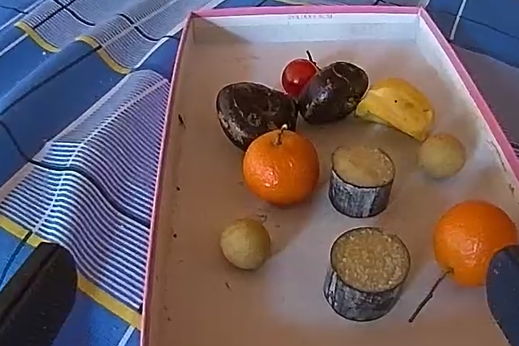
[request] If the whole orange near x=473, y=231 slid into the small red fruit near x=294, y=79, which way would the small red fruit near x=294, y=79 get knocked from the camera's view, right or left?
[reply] left
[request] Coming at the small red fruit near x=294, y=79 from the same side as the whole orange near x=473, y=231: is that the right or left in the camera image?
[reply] right
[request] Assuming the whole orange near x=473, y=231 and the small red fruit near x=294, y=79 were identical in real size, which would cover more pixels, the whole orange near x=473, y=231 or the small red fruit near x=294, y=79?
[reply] the whole orange
